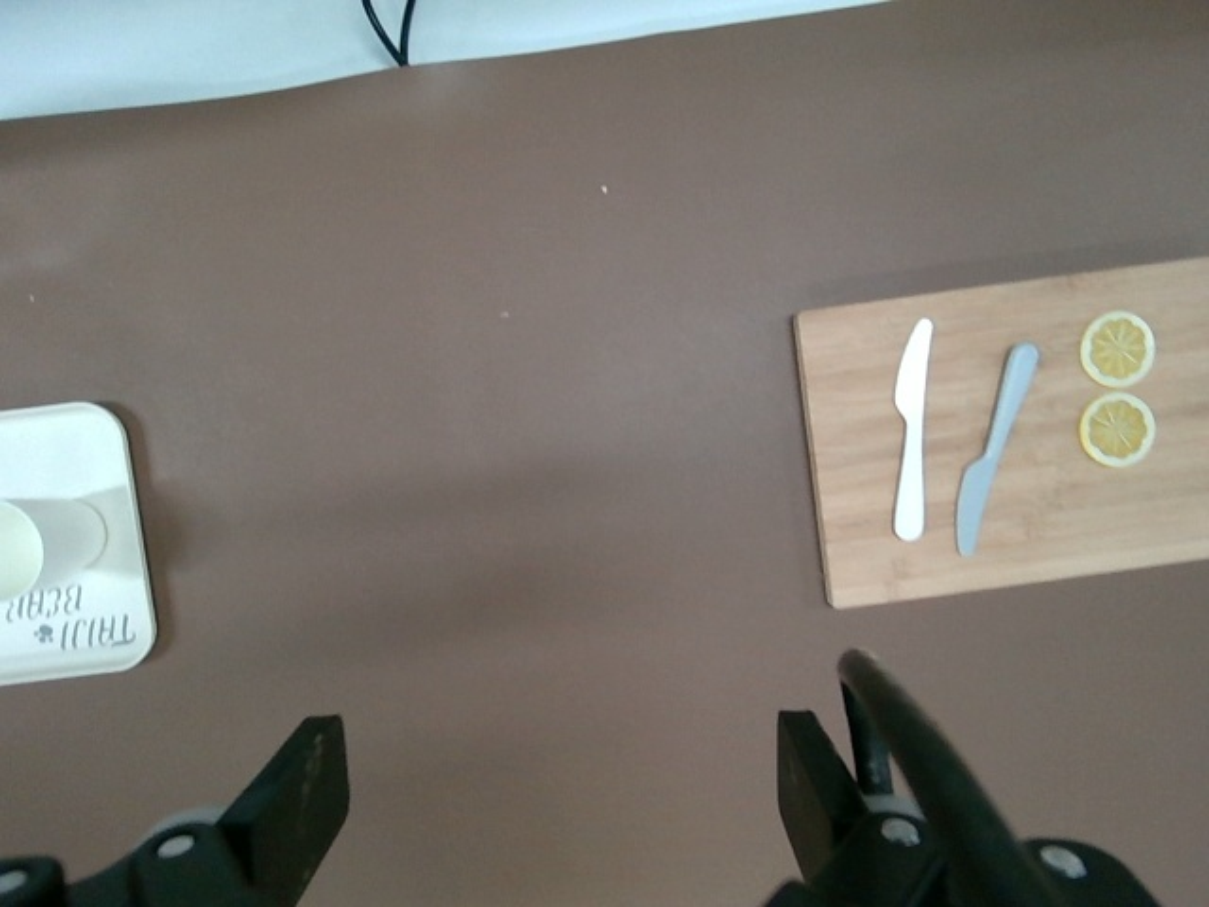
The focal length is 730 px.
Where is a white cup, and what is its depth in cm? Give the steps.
Pixel: (51, 539)
Opposite edges: (53, 499), (53, 584)
Apparent span = 584 - 499 = 85 px
Actual span: about 6.6 cm
Depth = focal length * actual span / apparent span = 730 * 6.6 / 85 = 56.7 cm
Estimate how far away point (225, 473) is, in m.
0.593
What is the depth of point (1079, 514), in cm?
57.6
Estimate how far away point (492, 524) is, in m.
0.592
